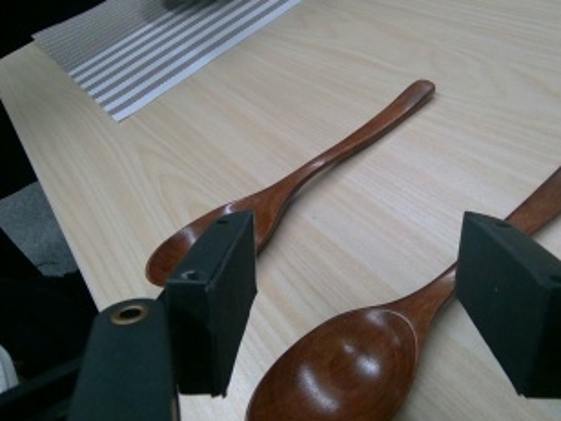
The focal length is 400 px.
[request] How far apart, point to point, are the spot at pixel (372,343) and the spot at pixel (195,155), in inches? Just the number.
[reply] 7
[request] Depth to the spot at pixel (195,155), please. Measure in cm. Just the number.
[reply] 26
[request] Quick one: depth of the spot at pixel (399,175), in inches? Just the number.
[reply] 8
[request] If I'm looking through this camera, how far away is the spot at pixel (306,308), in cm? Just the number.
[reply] 17
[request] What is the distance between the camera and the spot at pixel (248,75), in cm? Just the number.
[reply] 31
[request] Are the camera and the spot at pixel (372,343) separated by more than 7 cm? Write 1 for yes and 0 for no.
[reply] 1
